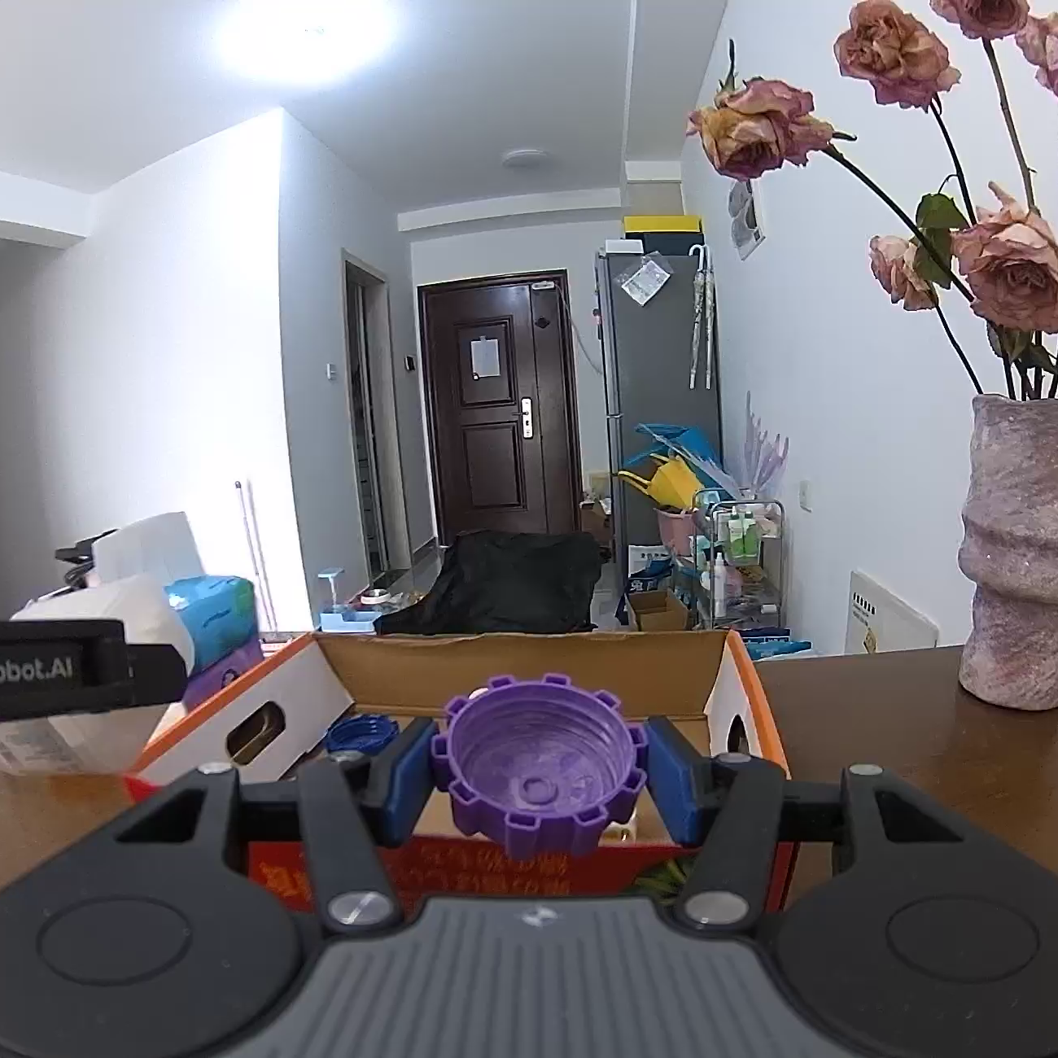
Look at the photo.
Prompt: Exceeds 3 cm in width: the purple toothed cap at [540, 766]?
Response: Yes

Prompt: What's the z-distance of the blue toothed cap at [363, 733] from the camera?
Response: 40.4 cm

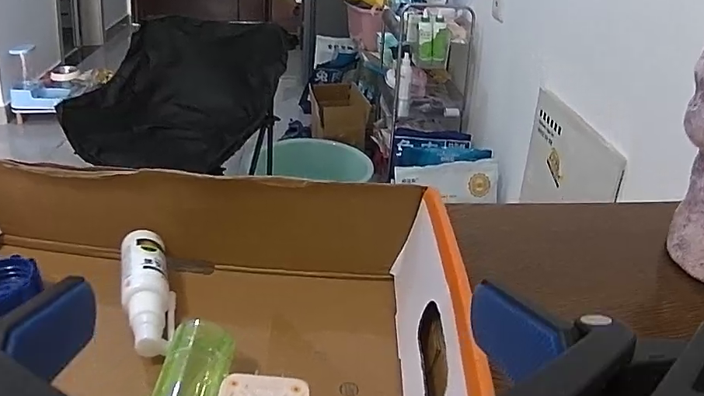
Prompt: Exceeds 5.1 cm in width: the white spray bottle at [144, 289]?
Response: No

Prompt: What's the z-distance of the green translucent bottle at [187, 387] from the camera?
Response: 24.1 cm

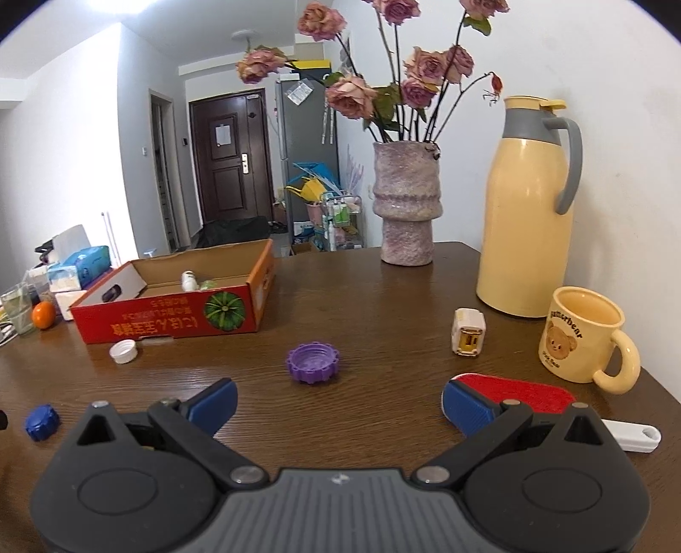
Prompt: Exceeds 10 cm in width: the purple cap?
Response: No

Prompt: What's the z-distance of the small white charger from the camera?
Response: 32.7 cm

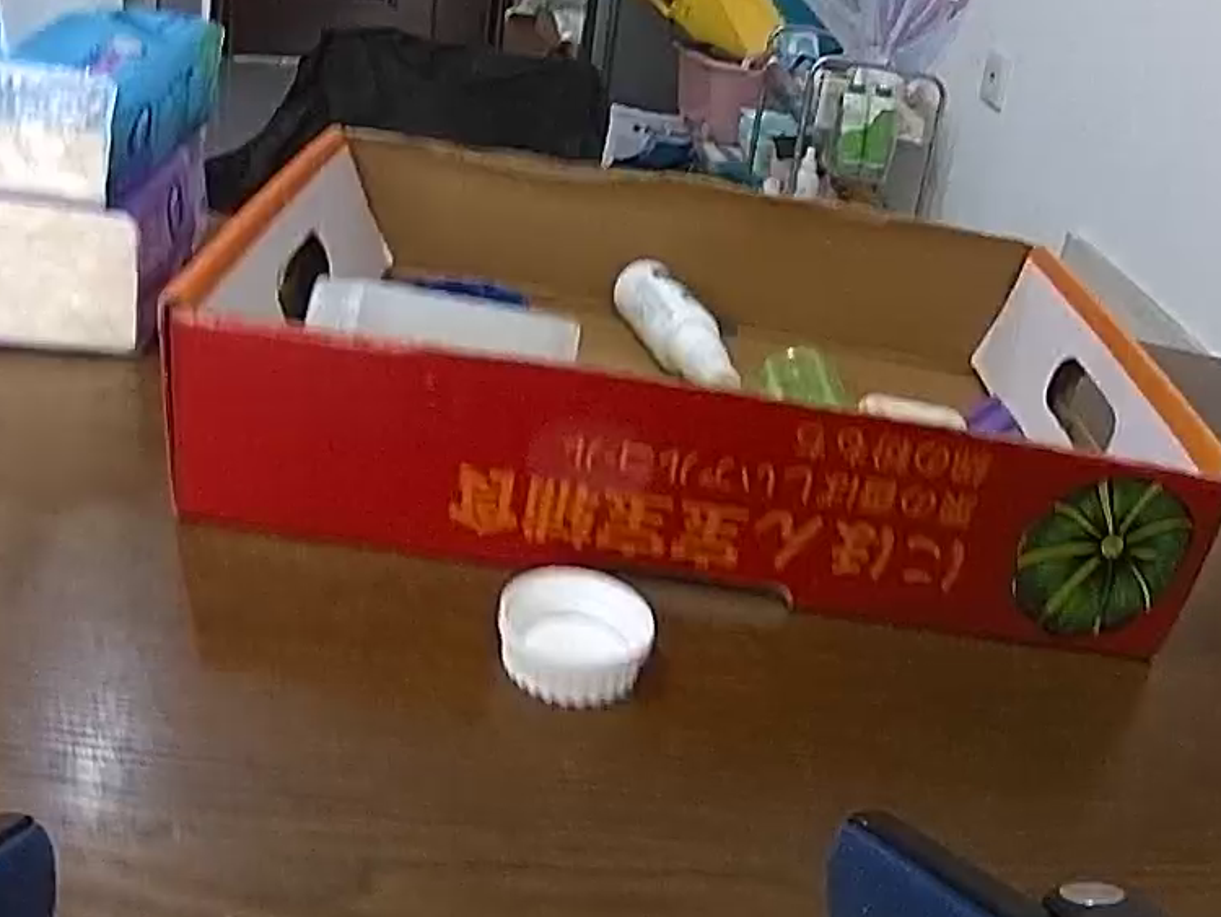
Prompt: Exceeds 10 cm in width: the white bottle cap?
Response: No

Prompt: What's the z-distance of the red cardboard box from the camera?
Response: 33.9 cm

